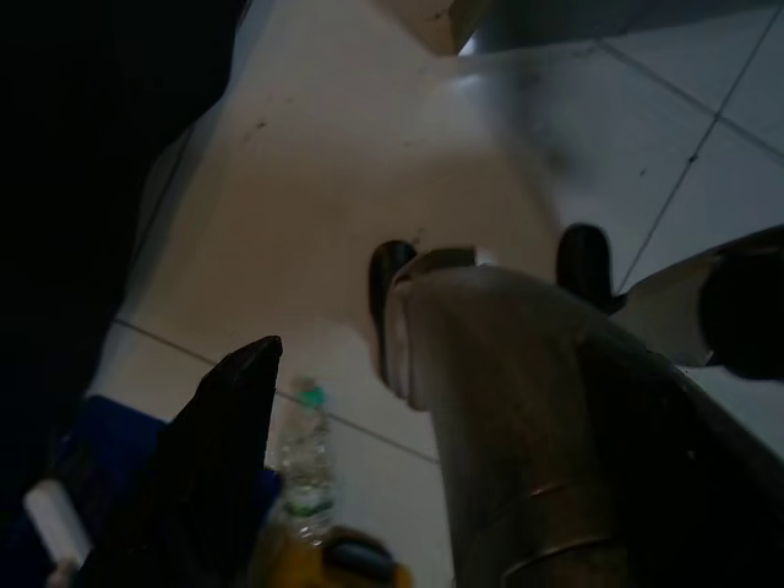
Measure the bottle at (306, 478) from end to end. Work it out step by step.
Physical size ≈ 18.5 cm
Edge pixels: (299, 393), (313, 546)
Apparent size = √((313 − 299)² + (546 − 393)²) = 154 px
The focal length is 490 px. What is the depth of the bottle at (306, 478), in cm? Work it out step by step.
Depth = focal length × physical size ÷ apparent size = 490 × 18.5 ÷ 154 = 58.9 cm
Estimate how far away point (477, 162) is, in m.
0.599
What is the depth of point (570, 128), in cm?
60.2
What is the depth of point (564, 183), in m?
0.609
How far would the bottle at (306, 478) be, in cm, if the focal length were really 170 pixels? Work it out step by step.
Depth = focal length × physical size ÷ apparent size = 170 × 18.5 ÷ 154 = 20.4 cm
